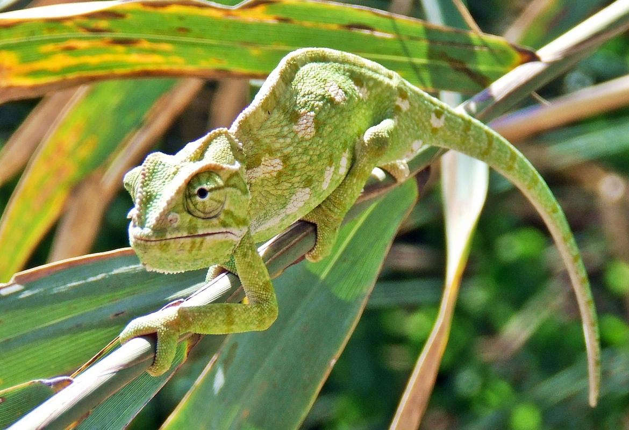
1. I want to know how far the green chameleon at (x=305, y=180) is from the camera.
9 inches
